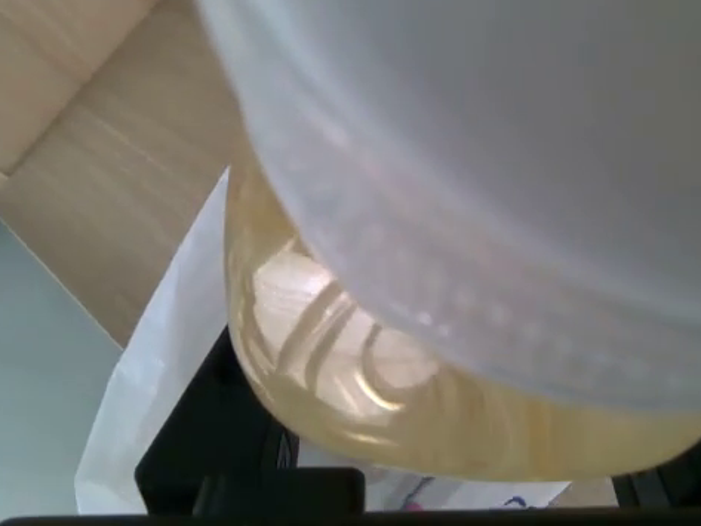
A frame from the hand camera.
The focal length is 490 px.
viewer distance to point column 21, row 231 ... 46.1 cm
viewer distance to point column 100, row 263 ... 41.1 cm
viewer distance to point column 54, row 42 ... 48.6 cm
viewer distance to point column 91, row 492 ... 22.0 cm
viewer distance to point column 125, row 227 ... 41.8 cm
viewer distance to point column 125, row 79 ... 50.5 cm
